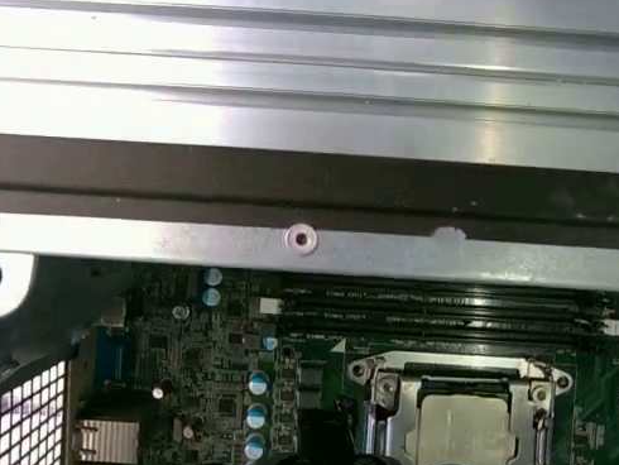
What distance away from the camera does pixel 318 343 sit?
8.98 inches

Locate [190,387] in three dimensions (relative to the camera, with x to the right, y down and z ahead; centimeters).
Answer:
(-5.4, 7.0, 22.6)

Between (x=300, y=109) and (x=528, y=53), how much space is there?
118 mm

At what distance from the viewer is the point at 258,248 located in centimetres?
7.8

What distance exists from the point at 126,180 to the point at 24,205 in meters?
0.017

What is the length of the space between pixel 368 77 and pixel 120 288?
6.14 inches

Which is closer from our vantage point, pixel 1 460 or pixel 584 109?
pixel 1 460

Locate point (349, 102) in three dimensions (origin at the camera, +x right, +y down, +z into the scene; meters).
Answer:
(0.020, -0.064, 0.249)

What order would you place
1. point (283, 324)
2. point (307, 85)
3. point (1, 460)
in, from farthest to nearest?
point (307, 85)
point (283, 324)
point (1, 460)

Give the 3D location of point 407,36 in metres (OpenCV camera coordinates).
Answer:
(0.049, -0.098, 0.250)

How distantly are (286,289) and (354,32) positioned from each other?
0.433 ft

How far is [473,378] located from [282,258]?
0.180 meters

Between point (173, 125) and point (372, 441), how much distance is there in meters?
0.175

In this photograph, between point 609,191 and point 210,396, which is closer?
point 609,191

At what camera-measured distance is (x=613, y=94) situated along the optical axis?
0.255m

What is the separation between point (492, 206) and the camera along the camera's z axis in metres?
0.078

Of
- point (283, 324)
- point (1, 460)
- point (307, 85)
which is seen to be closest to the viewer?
point (1, 460)

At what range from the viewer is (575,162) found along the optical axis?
25.3cm

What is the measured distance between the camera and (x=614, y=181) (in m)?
0.079

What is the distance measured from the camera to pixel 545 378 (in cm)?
22.9

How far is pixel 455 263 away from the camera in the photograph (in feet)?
0.260

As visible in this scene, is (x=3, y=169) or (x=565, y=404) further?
(x=565, y=404)

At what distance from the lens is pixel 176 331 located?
226 millimetres
